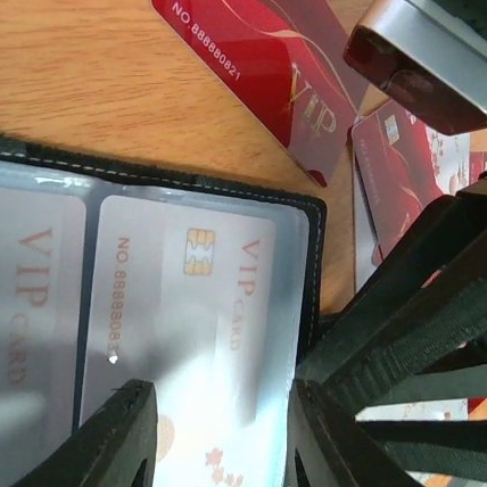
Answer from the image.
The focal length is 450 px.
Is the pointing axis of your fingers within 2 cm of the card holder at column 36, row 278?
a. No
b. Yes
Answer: a. No
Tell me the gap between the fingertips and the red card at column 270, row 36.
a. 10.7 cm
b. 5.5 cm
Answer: a. 10.7 cm
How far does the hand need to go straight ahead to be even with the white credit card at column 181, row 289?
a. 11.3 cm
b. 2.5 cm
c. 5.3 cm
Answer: b. 2.5 cm
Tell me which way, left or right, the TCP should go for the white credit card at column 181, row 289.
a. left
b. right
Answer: a. left
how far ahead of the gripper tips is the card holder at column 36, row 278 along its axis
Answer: 0.5 cm
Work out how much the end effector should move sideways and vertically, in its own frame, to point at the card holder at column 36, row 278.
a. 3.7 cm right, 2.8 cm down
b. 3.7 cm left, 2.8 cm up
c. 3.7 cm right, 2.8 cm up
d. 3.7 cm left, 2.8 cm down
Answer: b. 3.7 cm left, 2.8 cm up
